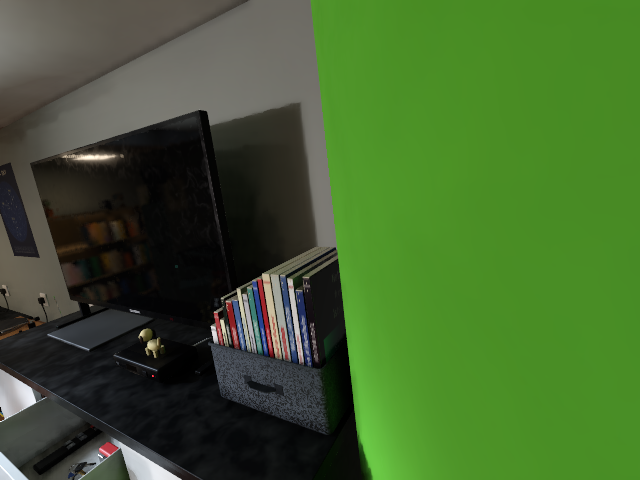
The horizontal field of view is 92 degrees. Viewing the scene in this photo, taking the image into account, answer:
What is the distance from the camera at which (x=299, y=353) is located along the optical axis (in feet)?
1.850

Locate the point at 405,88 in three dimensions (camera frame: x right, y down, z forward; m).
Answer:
(0.059, -0.104, 0.212)

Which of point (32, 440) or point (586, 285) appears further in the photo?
point (32, 440)

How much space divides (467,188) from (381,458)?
42.4 cm

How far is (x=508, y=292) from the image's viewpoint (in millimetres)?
146

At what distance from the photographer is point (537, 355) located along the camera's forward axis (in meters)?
0.134

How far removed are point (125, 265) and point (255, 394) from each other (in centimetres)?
66.0

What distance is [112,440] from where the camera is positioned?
2.991 feet

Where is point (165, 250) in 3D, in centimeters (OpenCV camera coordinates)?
(-43.8, 3.0, 87.5)

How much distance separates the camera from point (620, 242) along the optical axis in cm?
9.6

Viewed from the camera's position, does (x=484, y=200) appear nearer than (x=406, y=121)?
Yes

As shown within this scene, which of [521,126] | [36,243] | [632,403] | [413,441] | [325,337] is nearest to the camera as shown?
[632,403]

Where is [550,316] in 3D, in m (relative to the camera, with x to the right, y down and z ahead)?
(0.093, 0.031, 0.125)

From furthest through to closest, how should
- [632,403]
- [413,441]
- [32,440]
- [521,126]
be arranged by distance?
[32,440] > [413,441] > [521,126] > [632,403]

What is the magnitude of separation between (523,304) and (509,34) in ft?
0.370

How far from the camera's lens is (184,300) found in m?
0.887

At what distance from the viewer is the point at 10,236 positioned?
79.38 inches

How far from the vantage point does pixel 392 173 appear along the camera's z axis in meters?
0.253

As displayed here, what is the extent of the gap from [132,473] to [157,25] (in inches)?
43.86

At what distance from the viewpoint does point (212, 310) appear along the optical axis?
834 mm

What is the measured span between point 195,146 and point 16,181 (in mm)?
1787

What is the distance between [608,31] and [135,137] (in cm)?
95.6

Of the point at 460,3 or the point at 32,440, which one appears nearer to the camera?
the point at 460,3
